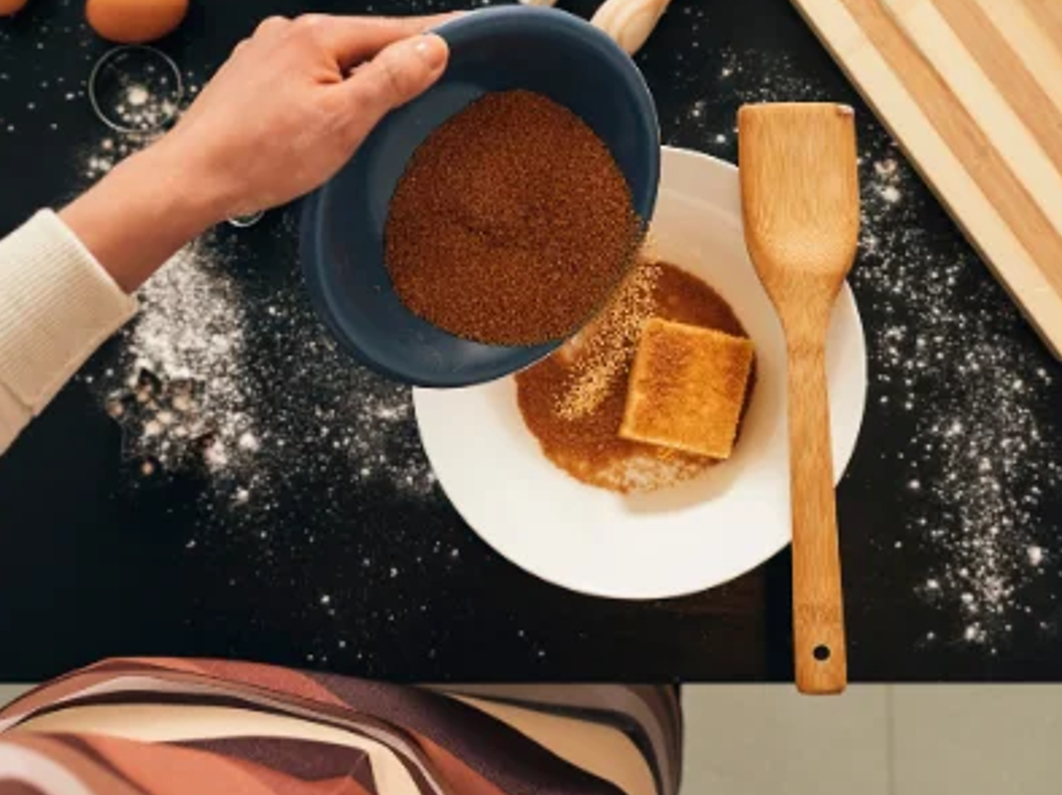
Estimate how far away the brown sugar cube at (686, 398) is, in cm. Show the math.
Endpoints: (700, 326), (670, 452)
Real size ≈ 9.5 cm
Size in the image = √((700 − 670)² + (452 − 326)²) = 130 px
Focal length ≈ 1280 px
Distance from the camera = focal length × real size / size in the image = 1280 × 9.5 / 130 = 93.5 cm
